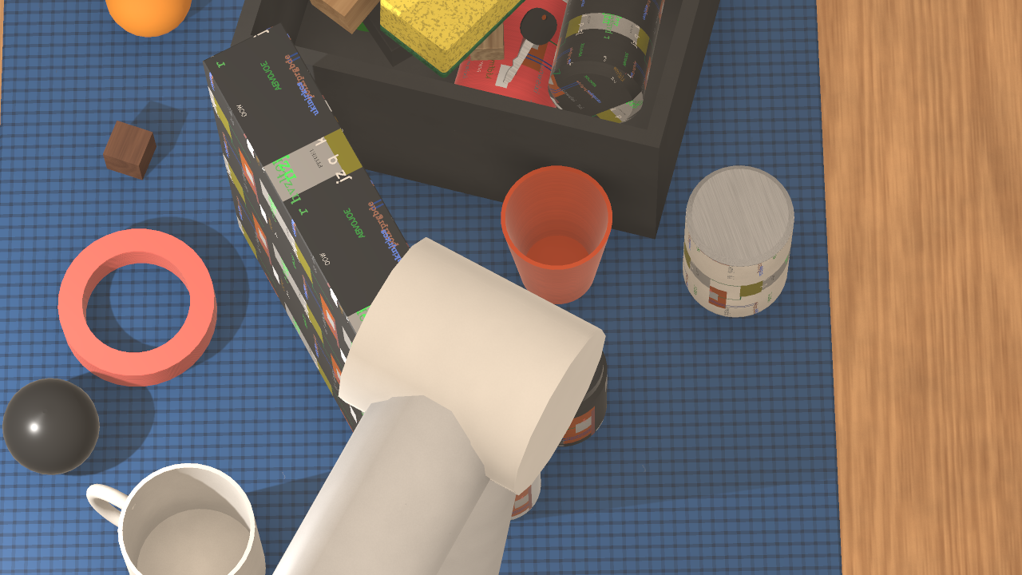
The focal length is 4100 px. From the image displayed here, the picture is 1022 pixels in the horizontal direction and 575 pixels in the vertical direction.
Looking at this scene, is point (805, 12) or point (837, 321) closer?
point (805, 12)

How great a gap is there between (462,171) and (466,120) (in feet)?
0.32

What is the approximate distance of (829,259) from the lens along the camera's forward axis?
12.311 ft

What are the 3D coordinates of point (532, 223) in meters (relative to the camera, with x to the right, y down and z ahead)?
(0.015, -0.045, 2.879)

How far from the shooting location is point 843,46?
12.552ft

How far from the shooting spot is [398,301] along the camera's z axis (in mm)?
2219

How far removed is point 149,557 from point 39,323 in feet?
0.63

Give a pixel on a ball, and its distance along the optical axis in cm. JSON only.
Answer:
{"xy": [50, 426], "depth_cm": 280.1}

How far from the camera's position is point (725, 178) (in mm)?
2807

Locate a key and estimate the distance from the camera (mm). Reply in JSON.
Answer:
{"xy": [532, 35], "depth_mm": 2866}

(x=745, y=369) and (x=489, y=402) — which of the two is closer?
(x=489, y=402)

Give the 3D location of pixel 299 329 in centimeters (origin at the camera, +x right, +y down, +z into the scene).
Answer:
(-14.9, 2.9, 287.3)

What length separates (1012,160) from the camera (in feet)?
12.41

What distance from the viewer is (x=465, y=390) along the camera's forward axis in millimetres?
2209

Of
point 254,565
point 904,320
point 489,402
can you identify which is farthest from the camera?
point 904,320

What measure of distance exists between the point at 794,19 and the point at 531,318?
31.43 inches

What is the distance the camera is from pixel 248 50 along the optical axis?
2.64 meters

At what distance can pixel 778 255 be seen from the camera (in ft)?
9.19
